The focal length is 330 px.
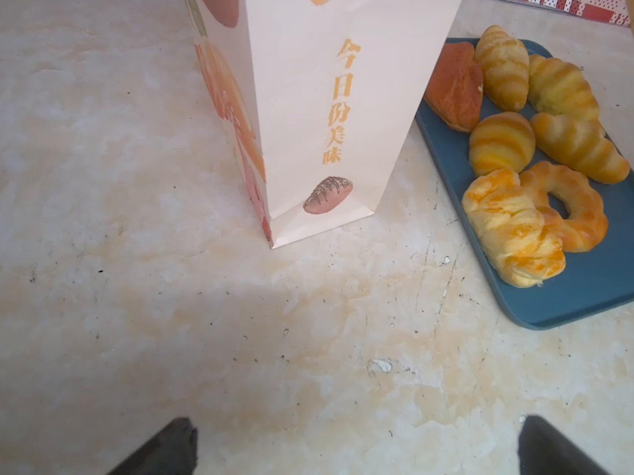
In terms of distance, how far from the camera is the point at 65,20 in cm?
39.8

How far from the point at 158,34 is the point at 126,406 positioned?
0.364 m

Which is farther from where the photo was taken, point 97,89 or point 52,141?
point 97,89

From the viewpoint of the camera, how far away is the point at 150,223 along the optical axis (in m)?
0.304

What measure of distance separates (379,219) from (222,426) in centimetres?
21.2

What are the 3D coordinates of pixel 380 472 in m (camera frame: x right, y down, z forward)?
(0.047, 0.160, 0.234)

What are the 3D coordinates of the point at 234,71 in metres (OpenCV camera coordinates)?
(-0.040, -0.079, 0.179)

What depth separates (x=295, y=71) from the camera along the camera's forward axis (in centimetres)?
16.5

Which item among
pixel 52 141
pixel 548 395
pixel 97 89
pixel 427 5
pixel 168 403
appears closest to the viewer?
pixel 427 5

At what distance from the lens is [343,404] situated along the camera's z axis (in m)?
0.252

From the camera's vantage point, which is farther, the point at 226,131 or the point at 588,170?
the point at 588,170

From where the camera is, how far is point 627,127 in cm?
44.6

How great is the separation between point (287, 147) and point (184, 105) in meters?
0.210

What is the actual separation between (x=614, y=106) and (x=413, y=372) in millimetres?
518

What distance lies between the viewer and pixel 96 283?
10.93 inches

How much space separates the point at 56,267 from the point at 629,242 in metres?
0.563

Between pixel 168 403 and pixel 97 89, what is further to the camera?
pixel 97 89

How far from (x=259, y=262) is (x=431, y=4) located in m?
0.214

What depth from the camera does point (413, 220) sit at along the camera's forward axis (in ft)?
1.095

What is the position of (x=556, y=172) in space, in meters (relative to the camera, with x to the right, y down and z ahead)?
(0.266, -0.068, 0.341)

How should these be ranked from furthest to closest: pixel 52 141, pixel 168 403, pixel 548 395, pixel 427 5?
pixel 52 141
pixel 548 395
pixel 168 403
pixel 427 5

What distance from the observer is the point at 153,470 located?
0.085 metres

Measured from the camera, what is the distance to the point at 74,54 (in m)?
0.378
